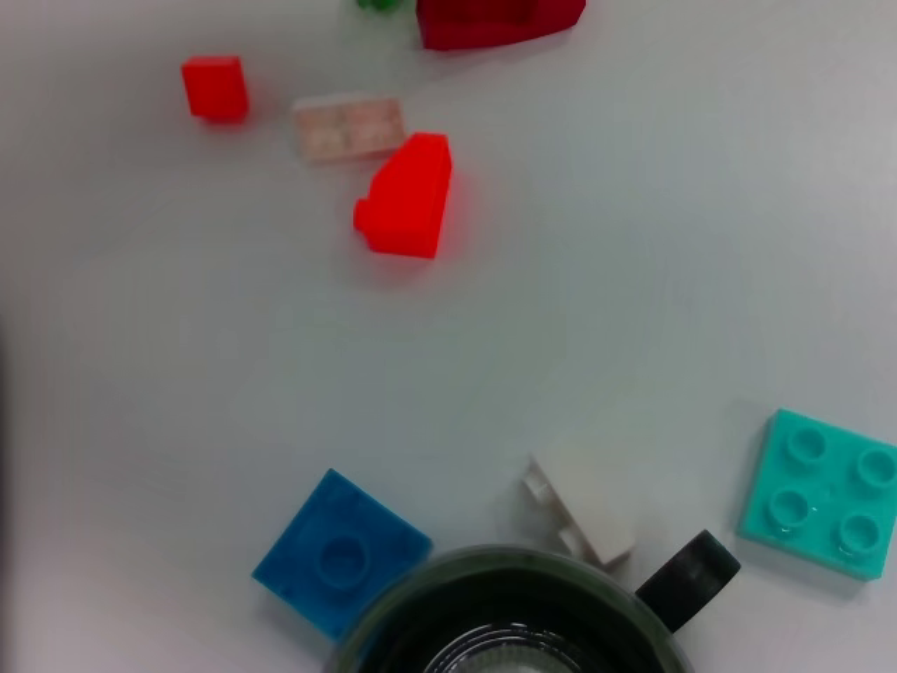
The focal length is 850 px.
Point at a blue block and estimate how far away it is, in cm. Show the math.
Pixel: (344, 547)
Edges: (303, 614), (383, 506)
Span in pixels = √((383 - 303)² + (614 - 506)²) = 134 px
True span ≈ 3.1 cm
Distance from the camera = focal length × true span / span in pixels = 850 × 3.1 / 134 = 19.7 cm
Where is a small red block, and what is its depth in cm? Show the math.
Pixel: (400, 218)
Edges: (391, 252), (413, 135)
Span in pixels = √((413 - 391)² + (252 - 135)²) = 119 px
True span ≈ 3.3 cm
Distance from the camera = focal length × true span / span in pixels = 850 × 3.3 / 119 = 23.6 cm
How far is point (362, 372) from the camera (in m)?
0.230
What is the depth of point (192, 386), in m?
0.235
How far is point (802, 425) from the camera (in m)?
0.203
